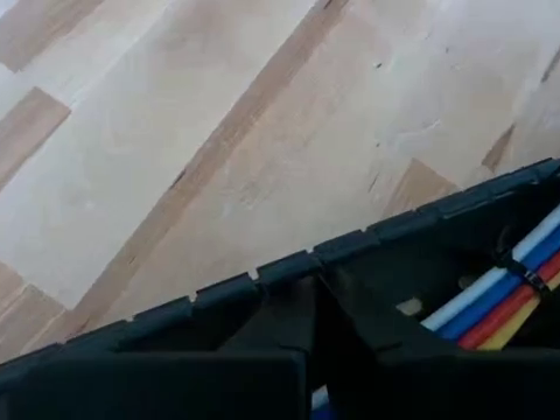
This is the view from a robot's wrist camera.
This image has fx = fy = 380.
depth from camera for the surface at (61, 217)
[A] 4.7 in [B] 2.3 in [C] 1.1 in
A
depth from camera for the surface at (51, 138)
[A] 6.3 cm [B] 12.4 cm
B
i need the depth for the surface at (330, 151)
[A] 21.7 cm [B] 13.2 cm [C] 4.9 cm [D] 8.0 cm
B
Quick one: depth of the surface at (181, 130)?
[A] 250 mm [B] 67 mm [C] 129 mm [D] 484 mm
C
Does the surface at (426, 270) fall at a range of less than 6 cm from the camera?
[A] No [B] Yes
A
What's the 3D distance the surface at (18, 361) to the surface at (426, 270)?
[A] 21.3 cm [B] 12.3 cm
B
